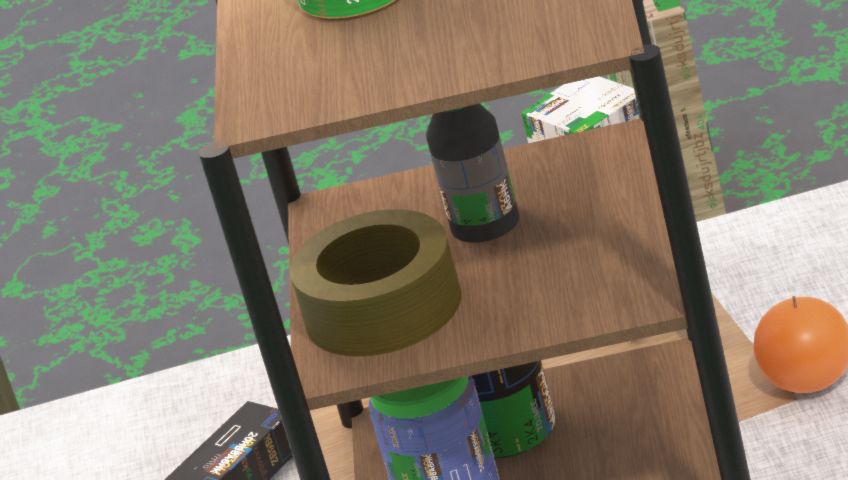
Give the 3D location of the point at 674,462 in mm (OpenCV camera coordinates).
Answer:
(190, 169, 2228)

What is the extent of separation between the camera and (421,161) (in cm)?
451.0

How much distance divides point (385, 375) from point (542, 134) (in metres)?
0.363

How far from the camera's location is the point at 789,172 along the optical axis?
424.4cm

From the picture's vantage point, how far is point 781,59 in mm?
4523

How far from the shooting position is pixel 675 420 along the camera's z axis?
227.2 cm

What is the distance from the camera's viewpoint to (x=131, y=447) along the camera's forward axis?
243.1cm

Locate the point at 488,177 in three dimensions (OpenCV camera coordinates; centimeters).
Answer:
(4.7, -4.5, 213.1)

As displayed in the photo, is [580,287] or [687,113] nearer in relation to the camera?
[580,287]

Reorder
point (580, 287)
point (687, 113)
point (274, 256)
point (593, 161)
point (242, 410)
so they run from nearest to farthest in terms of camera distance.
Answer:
point (580, 287)
point (593, 161)
point (242, 410)
point (687, 113)
point (274, 256)

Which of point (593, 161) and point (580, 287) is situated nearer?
point (580, 287)

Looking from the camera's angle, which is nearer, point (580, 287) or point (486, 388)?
point (580, 287)

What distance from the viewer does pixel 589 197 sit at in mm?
2174

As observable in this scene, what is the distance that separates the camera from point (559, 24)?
6.449ft

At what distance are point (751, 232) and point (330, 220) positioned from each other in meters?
0.435

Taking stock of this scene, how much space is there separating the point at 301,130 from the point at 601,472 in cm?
45.4

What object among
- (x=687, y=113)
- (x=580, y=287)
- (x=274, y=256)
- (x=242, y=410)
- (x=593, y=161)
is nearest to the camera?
(x=580, y=287)

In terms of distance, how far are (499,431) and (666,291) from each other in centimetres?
26.6

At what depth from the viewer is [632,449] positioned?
2.253 m

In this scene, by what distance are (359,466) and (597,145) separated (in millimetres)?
321

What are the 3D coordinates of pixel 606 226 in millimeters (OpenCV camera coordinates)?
(133, -10, 2135)

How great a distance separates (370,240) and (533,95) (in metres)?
2.500

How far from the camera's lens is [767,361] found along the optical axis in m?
2.255
